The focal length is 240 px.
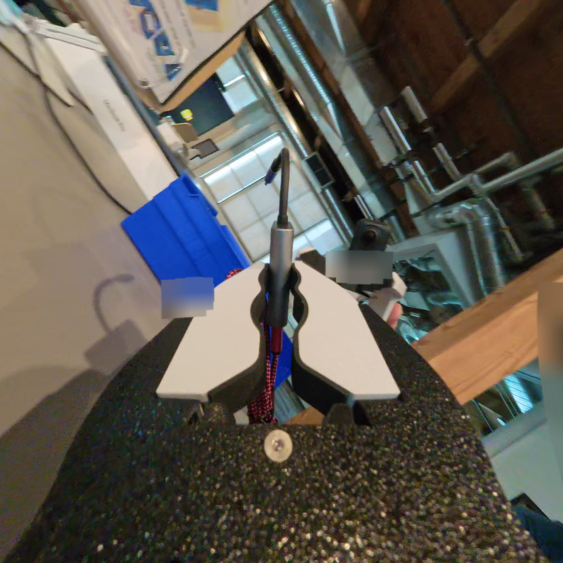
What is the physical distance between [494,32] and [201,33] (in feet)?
8.187

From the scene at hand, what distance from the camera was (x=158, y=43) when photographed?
0.341m

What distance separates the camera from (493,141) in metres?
2.283

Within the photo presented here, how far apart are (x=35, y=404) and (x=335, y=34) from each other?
366.5 cm

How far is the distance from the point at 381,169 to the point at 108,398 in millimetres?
3849

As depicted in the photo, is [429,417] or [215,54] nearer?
[429,417]

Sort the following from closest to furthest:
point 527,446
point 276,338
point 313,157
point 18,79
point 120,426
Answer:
point 120,426 < point 276,338 < point 18,79 < point 527,446 < point 313,157

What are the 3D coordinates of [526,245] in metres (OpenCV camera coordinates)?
(2.205, -0.323, 2.124)

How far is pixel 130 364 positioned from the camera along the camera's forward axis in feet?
0.230

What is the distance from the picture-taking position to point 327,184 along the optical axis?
14.918ft

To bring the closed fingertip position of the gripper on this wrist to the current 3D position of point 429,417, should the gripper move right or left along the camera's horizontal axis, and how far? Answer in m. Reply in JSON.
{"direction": "right", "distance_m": 0.037}

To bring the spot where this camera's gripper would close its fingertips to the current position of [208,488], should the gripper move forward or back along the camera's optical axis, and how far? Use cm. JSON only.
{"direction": "back", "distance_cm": 10.0}

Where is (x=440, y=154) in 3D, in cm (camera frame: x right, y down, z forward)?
(160.5, -128.2, 238.8)

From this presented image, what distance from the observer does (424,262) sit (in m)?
3.214

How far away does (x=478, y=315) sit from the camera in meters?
0.843

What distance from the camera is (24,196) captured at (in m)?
0.175

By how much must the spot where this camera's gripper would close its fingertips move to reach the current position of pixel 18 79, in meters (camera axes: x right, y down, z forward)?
(-0.290, -0.213, 0.118)

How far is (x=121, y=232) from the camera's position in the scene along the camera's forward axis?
0.283m

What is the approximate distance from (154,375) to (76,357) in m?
0.115

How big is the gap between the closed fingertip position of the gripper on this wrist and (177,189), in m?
0.210

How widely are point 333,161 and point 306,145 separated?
2.410 feet

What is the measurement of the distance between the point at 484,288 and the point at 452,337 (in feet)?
5.627

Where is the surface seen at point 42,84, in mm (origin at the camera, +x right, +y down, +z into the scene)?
(-312, -258, 308)

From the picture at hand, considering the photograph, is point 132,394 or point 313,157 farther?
point 313,157

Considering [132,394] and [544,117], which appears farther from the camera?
[544,117]

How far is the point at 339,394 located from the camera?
6.3cm

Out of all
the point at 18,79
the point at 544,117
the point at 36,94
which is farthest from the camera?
the point at 544,117
